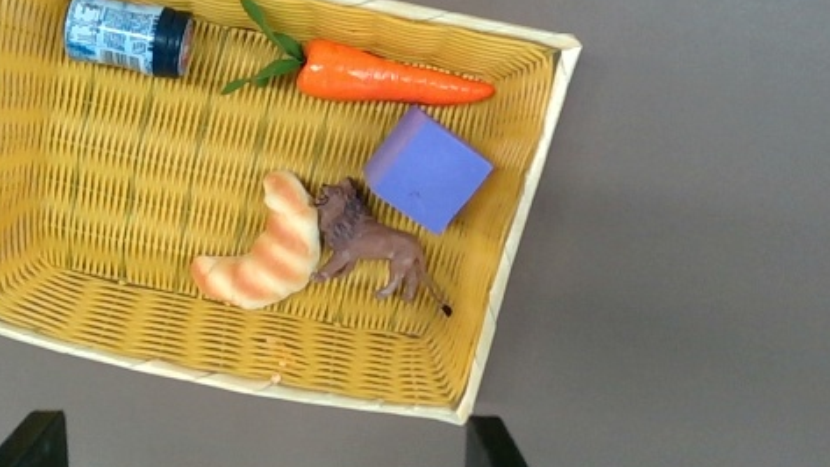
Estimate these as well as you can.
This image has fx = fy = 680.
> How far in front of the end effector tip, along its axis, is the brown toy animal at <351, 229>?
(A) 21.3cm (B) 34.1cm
B
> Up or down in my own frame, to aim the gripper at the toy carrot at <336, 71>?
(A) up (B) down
A
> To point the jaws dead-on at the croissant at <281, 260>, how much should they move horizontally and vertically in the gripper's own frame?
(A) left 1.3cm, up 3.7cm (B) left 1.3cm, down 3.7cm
B
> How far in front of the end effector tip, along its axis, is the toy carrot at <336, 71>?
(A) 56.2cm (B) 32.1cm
B
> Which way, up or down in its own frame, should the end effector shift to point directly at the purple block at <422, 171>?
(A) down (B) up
B
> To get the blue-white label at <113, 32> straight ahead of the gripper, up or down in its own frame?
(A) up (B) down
A
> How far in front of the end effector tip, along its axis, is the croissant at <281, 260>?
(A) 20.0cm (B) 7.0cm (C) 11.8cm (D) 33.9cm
D
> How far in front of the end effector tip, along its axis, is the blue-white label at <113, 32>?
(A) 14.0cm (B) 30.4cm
B
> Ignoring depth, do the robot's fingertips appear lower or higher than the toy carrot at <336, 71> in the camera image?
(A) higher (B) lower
B
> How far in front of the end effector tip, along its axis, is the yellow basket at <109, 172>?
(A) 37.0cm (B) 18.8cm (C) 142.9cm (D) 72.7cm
A
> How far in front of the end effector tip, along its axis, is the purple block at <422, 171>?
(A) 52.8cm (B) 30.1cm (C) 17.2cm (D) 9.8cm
B
